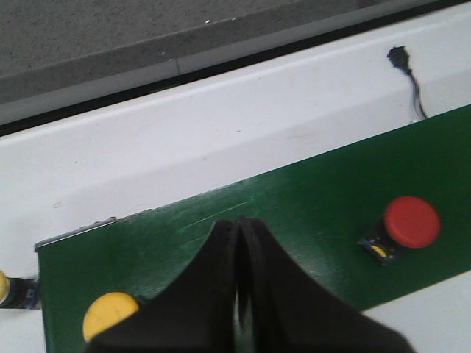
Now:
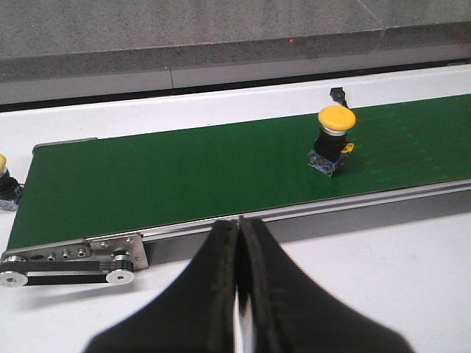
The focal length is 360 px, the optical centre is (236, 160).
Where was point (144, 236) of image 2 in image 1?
out of view
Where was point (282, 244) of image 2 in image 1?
[371, 311]
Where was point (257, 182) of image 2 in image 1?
[348, 270]
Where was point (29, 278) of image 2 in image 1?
out of view
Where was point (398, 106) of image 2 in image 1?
out of view
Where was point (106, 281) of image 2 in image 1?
out of view
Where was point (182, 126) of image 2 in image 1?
[208, 139]
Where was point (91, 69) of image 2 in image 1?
[68, 80]
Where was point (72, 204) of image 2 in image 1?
hidden
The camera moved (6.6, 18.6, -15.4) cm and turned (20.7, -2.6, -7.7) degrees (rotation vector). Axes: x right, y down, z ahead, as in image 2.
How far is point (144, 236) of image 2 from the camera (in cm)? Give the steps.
In image 1: out of view, so can't triangulate
Depth ≈ 37.0 cm
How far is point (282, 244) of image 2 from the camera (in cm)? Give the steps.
In image 1: (371, 311)
Lens distortion: small
With the camera's turn undone = (371, 311) rotated by (-20.7, 2.6, 7.7) degrees = (393, 533)
Parallax in y = 533 - 244 = 289 px
Pixels from centre = 533 - 160 = 373 px
Depth = (focal length × move down - pixels from centre × move ahead) / parallax = (360 × 18.6 - 373 × (-15.4)) / 289 = (6696 - (-5744.2)) / 289 = 12440.2 / 289 = 43.0 cm
